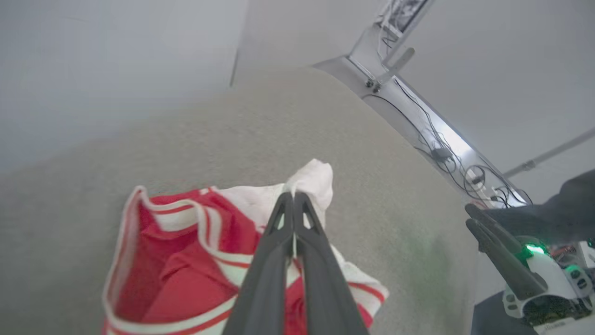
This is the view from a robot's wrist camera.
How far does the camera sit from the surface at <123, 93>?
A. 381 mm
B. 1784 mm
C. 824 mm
A.
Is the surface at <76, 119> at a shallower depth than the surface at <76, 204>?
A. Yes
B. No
B.
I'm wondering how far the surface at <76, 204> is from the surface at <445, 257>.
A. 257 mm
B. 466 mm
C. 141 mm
B.
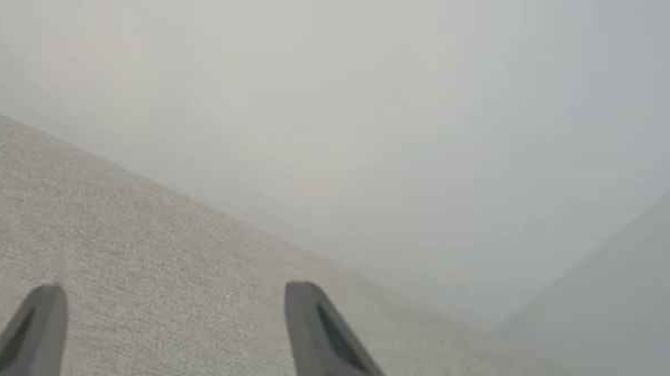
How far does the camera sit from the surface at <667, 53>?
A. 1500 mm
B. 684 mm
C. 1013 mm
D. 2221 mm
B.
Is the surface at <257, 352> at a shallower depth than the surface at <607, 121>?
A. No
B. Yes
B.
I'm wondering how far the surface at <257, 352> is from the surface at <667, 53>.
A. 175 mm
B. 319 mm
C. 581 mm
C.
